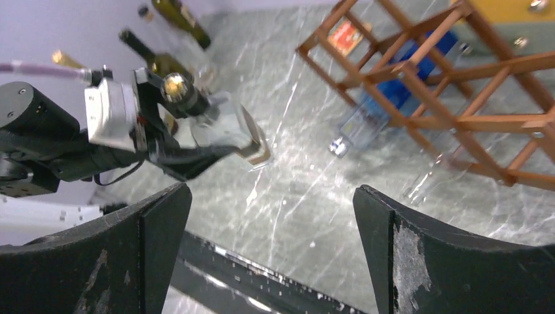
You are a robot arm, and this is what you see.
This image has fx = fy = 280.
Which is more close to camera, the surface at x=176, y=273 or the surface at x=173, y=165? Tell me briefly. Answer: The surface at x=173, y=165 is closer to the camera.
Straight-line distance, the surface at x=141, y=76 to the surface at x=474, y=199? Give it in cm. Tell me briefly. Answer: I get 52 centimetres.
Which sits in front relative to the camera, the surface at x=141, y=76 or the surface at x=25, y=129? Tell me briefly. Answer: The surface at x=25, y=129 is the nearer one.
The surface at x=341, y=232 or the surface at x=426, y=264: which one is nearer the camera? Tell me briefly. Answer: The surface at x=426, y=264.
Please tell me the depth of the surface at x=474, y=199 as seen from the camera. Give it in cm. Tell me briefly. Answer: About 47 centimetres from the camera.
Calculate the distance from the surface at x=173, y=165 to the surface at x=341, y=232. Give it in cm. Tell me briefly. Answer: About 34 centimetres, straight-line.
